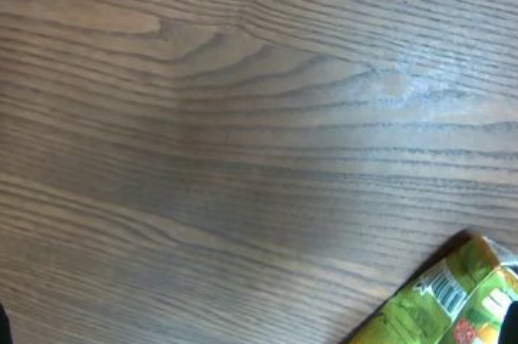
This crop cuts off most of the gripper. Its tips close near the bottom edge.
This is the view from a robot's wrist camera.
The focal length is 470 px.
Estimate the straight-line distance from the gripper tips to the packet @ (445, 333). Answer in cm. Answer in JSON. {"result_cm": 20.1}
